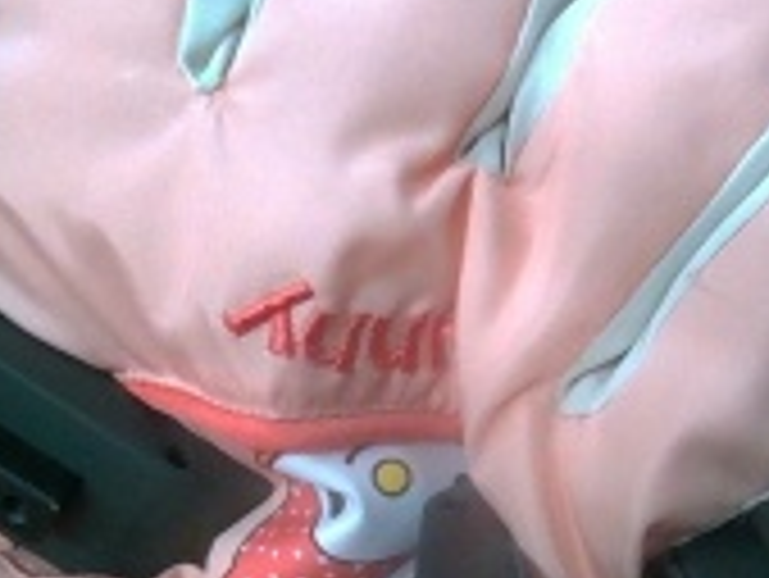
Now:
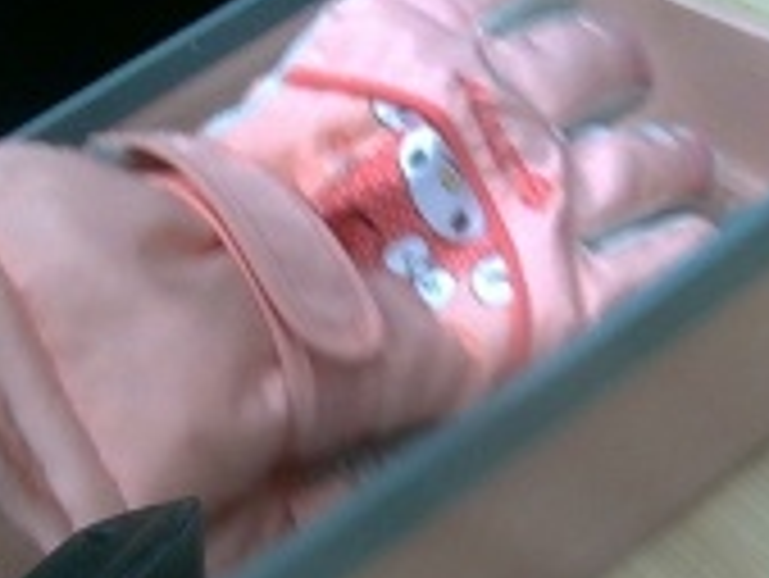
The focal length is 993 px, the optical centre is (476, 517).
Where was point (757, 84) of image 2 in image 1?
out of view
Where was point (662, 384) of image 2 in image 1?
out of view
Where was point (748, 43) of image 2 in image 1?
out of view
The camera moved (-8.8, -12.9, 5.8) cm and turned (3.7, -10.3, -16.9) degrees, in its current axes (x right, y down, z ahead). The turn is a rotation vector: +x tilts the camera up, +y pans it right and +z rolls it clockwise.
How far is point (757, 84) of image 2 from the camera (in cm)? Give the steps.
In image 1: out of view, so can't triangulate
Depth by eye ≈ 29.4 cm
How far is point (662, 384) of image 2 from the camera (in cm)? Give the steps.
In image 1: out of view, so can't triangulate
Depth by eye ≈ 20.9 cm
